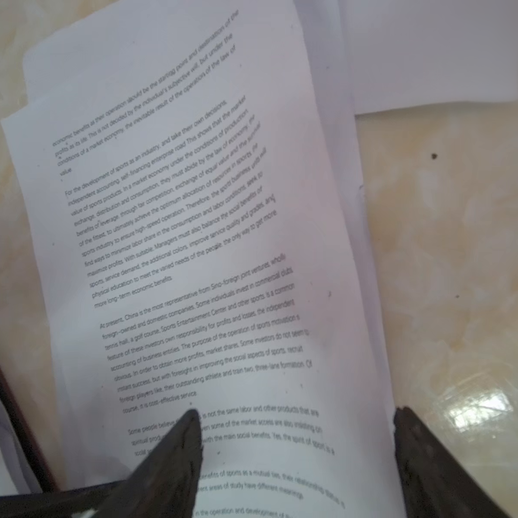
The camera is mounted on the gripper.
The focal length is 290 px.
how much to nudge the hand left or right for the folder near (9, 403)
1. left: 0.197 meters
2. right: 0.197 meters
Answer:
1. left: 0.197 meters
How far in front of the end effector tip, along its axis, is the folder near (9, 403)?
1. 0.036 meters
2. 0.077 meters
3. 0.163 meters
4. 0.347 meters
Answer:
2. 0.077 meters
